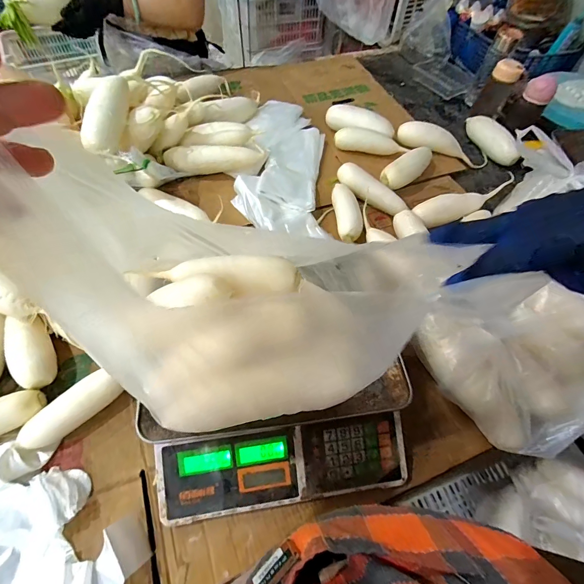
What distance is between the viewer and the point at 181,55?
965mm

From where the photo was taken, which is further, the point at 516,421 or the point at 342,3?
the point at 342,3

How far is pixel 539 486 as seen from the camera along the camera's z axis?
686 millimetres

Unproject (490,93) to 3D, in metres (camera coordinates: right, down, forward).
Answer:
(0.526, -0.526, 0.855)

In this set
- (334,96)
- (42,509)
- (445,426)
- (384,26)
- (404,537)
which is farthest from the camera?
(384,26)

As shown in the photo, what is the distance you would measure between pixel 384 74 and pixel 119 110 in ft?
2.909

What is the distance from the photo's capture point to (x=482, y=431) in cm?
46.2

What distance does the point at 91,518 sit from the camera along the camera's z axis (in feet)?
1.322

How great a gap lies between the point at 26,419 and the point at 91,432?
0.086 metres

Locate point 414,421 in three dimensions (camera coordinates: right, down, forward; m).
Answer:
(0.185, 0.196, 0.489)

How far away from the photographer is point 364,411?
0.392 m

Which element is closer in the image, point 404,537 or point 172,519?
point 404,537

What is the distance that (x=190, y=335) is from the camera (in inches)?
11.63

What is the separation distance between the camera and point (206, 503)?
0.400 metres

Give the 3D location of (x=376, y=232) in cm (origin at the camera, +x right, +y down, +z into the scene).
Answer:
(16.8, -11.7, 64.0)

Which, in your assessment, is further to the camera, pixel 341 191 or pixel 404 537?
pixel 341 191

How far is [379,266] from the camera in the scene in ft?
1.136

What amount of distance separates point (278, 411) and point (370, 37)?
4.669 ft

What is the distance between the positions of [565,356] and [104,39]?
1.389m

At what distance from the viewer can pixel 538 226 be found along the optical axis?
231 millimetres

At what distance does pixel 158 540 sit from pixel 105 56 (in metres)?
1.320

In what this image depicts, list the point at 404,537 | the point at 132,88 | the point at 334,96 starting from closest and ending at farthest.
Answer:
the point at 404,537
the point at 132,88
the point at 334,96

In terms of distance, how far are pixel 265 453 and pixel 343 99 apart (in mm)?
966
